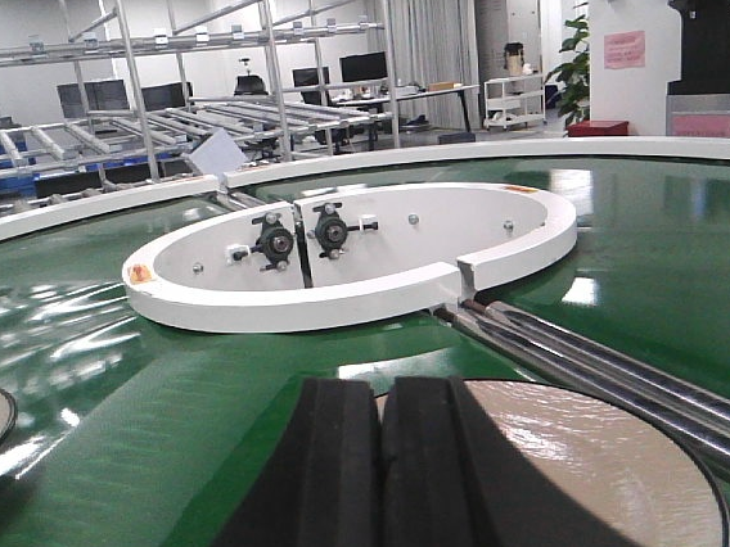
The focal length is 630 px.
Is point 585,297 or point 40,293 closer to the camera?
point 585,297

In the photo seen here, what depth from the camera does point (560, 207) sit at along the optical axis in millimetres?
877

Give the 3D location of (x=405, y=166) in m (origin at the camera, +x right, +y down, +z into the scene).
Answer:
(0.104, -0.277, 1.627)

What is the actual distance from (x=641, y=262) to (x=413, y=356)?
33.5 cm

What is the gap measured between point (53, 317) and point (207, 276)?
260 millimetres

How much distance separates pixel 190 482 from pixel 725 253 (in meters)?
0.63

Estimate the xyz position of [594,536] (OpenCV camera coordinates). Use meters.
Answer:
(0.026, 0.030, 0.073)

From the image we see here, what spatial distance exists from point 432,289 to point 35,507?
0.40m

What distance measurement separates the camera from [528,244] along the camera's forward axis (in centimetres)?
72.9

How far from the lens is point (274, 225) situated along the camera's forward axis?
1.10 metres

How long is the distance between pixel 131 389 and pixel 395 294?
0.868ft

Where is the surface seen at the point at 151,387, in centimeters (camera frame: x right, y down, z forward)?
(-19.3, 10.3, 58.3)

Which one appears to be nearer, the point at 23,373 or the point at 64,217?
the point at 23,373

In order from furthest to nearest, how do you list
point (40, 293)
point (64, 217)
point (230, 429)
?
1. point (64, 217)
2. point (40, 293)
3. point (230, 429)

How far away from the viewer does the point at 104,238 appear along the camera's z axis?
3.971ft

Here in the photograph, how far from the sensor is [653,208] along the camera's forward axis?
0.96 m

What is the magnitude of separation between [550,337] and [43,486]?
1.400 ft

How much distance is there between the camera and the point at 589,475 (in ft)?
1.12

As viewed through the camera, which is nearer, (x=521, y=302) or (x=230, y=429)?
(x=230, y=429)

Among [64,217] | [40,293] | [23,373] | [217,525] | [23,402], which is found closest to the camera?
[217,525]

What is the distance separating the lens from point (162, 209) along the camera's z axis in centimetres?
141.3

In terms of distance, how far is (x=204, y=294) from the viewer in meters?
0.70

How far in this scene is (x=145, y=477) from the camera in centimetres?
45.1
